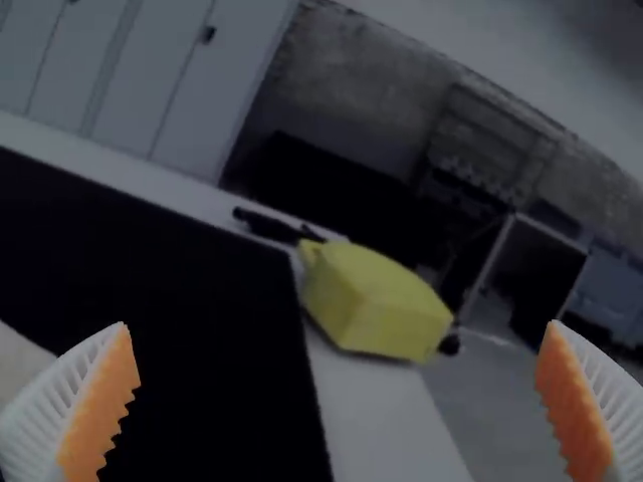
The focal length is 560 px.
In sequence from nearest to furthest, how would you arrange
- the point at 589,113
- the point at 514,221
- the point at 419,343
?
1. the point at 419,343
2. the point at 514,221
3. the point at 589,113

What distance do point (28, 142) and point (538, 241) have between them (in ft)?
9.39

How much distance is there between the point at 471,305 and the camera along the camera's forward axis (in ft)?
10.79

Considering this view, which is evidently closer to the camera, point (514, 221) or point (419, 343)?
point (419, 343)

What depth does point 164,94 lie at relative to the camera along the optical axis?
10.744ft

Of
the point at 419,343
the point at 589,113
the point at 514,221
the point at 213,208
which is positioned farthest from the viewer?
the point at 589,113

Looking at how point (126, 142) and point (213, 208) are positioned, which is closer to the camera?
point (213, 208)

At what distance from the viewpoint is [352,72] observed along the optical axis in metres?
3.91

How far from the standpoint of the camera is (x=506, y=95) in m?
4.15

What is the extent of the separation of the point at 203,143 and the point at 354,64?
1.28 m

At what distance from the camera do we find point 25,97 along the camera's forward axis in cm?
309.5

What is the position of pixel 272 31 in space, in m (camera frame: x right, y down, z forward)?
(-0.351, -1.373, 3.216)

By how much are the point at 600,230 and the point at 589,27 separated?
1.95 meters

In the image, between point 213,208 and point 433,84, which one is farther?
point 433,84

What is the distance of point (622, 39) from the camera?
4056 millimetres

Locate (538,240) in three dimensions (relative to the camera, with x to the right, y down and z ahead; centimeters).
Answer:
(124.0, -6.4, 309.4)

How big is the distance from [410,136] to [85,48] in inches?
98.74

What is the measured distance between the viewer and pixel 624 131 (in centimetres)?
440.2

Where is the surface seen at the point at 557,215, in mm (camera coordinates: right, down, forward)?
(1914, -301, 4305)

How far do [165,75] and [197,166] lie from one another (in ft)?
2.13

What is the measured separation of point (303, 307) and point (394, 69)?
11.523ft

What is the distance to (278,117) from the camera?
3.96m

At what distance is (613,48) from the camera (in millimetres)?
4084
